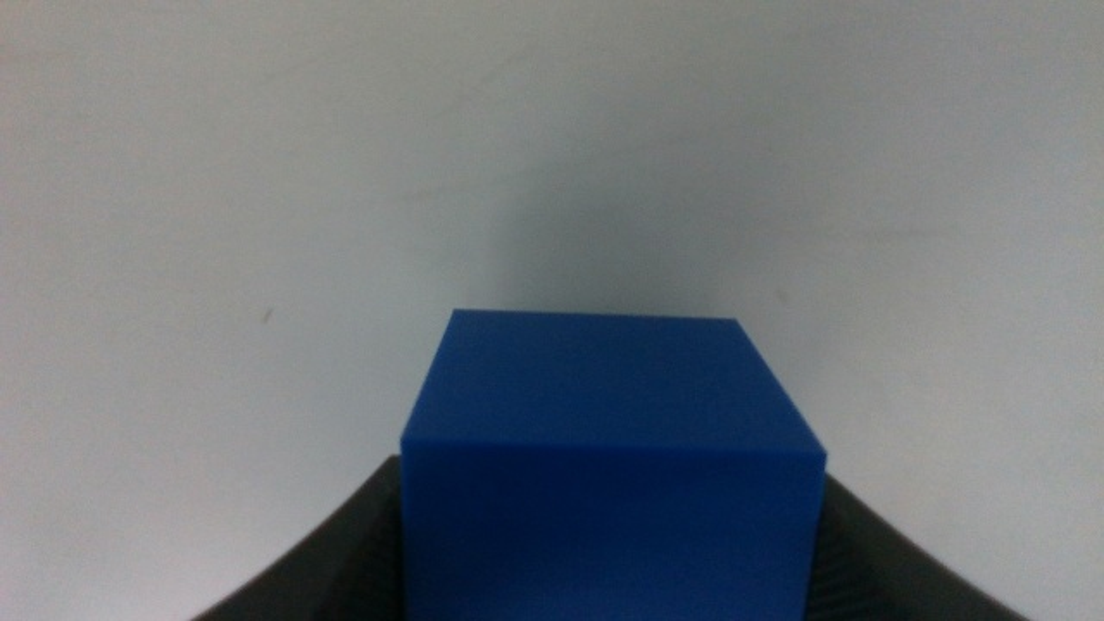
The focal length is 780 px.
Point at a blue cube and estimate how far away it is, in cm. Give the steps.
Pixel: (614, 457)
Edge pixels: (402, 465), (823, 465)
Apparent span = 823 - 402 = 421 px
True span ≈ 5.1 cm
Depth = focal length * true span / apparent span = 780 * 5.1 / 421 = 9.4 cm
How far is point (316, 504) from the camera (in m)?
0.170
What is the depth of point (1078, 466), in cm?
17.2
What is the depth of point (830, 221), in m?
0.153
